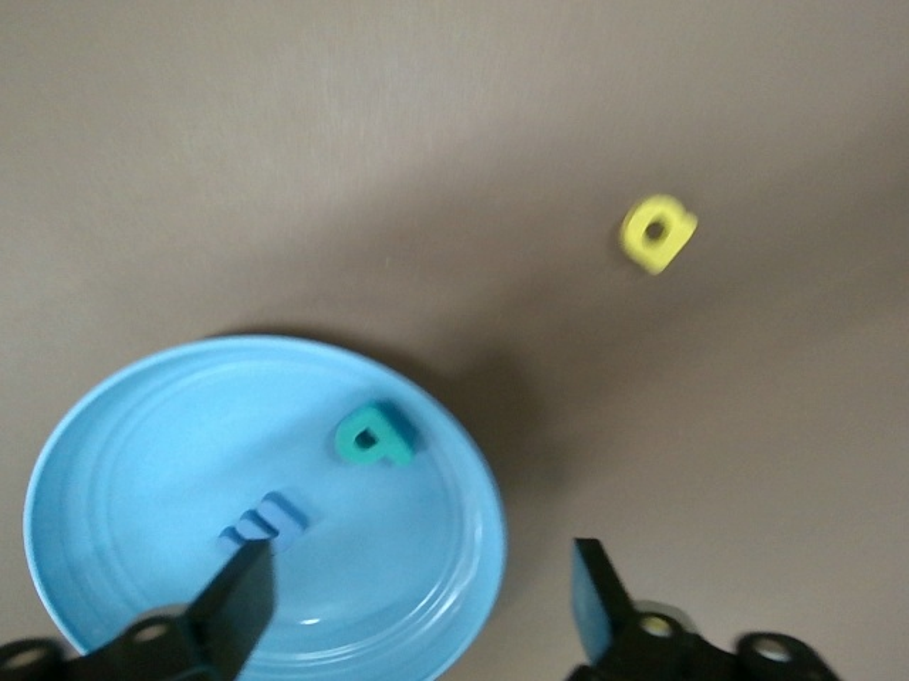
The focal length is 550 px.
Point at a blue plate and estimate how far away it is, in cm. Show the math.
Location: (114, 441)
Endpoints: (24, 508), (502, 508)
Apparent size = 502 − 24 = 478 px
True size ≈ 19.1 cm
Distance = focal length × true size ÷ apparent size = 550 × 19.1 ÷ 478 = 22.0 cm
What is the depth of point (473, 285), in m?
0.230
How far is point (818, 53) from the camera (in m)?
0.211
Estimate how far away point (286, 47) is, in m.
0.199
